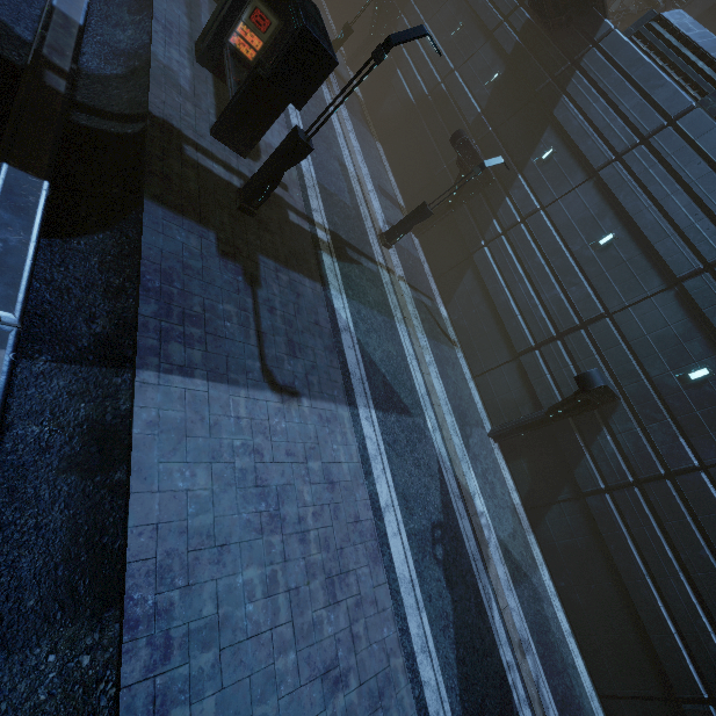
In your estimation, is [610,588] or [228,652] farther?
[610,588]

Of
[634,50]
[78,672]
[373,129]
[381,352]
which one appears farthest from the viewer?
[373,129]

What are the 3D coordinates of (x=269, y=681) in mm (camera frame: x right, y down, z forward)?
(-1240, 4551, 5205)

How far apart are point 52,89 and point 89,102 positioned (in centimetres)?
153

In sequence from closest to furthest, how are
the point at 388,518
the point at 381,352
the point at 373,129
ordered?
the point at 388,518 → the point at 381,352 → the point at 373,129

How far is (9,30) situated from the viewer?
8.19 m

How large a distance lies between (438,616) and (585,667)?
29.3 feet

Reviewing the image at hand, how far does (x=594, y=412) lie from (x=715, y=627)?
693 cm

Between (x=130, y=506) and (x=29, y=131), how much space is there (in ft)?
22.6

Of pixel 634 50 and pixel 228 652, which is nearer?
pixel 228 652

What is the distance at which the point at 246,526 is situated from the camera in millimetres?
5975

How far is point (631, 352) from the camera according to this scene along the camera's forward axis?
1414cm

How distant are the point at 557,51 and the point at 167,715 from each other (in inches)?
1045

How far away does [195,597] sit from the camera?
499 centimetres

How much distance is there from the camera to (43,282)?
20.7 feet

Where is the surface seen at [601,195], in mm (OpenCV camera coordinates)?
(10323, -6882, 15796)

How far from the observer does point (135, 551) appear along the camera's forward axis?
15.5ft

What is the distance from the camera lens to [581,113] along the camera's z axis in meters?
16.9

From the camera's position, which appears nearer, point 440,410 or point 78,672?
point 78,672

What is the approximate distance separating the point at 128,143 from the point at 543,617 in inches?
706

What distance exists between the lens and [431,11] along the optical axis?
25.1 m

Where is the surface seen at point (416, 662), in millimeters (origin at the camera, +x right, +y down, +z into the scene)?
(1146, 6013, 7339)

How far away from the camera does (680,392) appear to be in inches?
506
